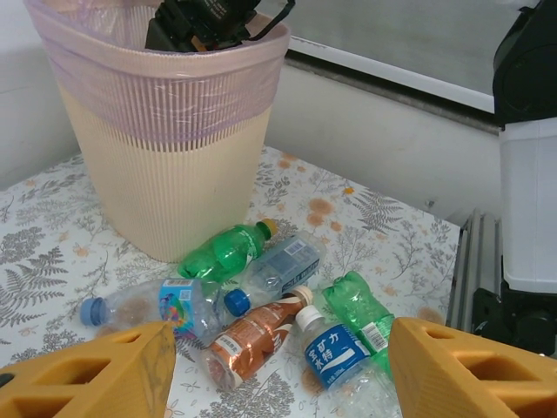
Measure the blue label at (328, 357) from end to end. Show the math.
Real span ≈ 6.0 cm
Edges: (313, 369), (356, 337)
Apparent span = √((356 - 313)² + (369 - 337)²) = 54 px
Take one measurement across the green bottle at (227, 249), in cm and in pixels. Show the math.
Real span ≈ 6.0 cm
Edges: (218, 235), (241, 270)
Apparent span = √((241 - 218)² + (270 - 235)²) = 42 px
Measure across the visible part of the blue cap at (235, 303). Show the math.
Real span ≈ 3.0 cm
Edges: (227, 308), (247, 298)
Apparent span = √((247 - 227)² + (308 - 298)²) = 22 px
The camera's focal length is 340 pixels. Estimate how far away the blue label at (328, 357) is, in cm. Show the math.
Distance from the camera = focal length · real span / apparent span = 340 · 6.0 / 54 = 37.8 cm
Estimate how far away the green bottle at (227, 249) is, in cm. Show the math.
Distance from the camera = focal length · real span / apparent span = 340 · 6.0 / 42 = 48.6 cm
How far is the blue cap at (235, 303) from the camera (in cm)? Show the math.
Distance from the camera = focal length · real span / apparent span = 340 · 3.0 / 22 = 46.4 cm
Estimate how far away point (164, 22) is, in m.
0.374
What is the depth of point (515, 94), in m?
0.274
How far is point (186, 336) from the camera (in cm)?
39.2
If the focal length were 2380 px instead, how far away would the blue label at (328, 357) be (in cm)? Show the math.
Distance from the camera = focal length · real span / apparent span = 2380 · 6.0 / 54 = 264.4 cm
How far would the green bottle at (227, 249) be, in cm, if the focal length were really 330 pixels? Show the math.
Distance from the camera = focal length · real span / apparent span = 330 · 6.0 / 42 = 47.1 cm
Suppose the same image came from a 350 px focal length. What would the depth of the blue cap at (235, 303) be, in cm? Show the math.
Distance from the camera = focal length · real span / apparent span = 350 · 3.0 / 22 = 47.7 cm
